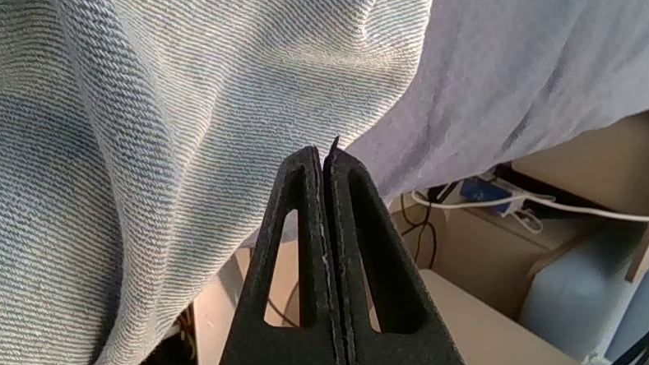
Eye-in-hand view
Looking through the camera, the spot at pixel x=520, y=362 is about 1.077 m away.
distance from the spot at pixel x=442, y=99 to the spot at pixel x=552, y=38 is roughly 0.083 m
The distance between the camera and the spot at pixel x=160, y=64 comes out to 0.112 m.
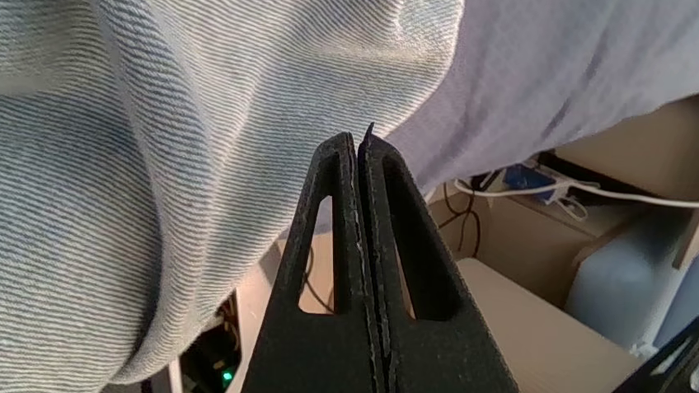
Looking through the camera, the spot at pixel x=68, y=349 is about 0.107 m away.
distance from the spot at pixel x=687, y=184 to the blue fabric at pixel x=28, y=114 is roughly 1.251 m
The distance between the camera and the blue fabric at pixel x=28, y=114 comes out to 0.095 m.
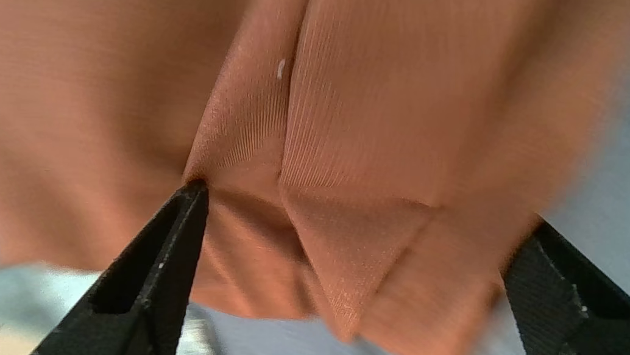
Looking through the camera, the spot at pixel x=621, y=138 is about 0.106 m away.
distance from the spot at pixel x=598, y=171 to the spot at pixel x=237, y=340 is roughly 0.269 m
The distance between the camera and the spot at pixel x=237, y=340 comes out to 0.301 m.
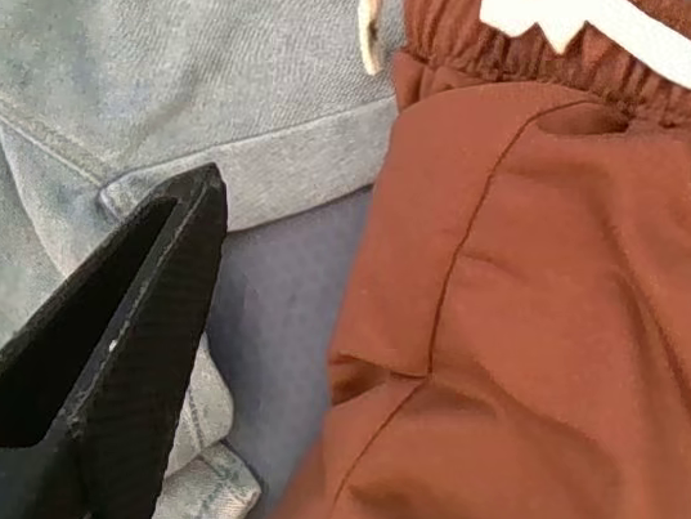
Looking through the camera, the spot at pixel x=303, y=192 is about 0.349 m away.
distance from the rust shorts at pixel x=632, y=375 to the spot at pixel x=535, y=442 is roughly 0.046 m
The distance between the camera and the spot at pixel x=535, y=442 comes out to 0.273 m.
